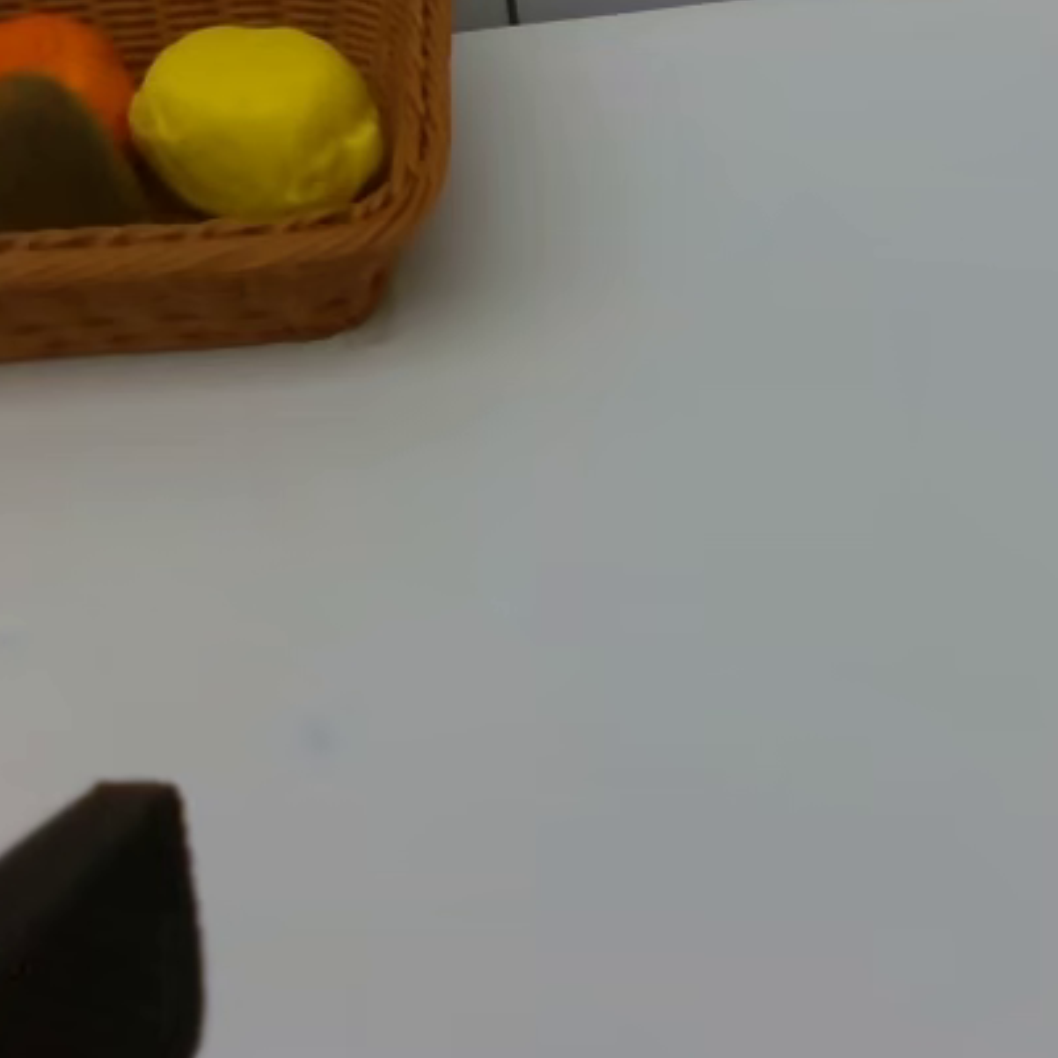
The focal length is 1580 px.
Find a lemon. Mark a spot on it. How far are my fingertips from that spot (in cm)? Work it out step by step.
Where the fingertips would meet: pixel (761, 854), depth ≈ 12.0 cm
Lemon: pixel (257, 125), depth ≈ 50.9 cm
Forward = object depth - fingertip depth = 50.9 - 12.0 = 38.9 cm
Right of the fingertips ≈ -14.6 cm
Down from the fingertips ≈ -13.3 cm
Straight-line distance = √(forward² + right² + down²) = √(38.9² + (-14.6)² + (-13.3)²) = 43.6 cm
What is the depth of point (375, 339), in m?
0.55
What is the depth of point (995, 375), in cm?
52.7
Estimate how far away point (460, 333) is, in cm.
55.1
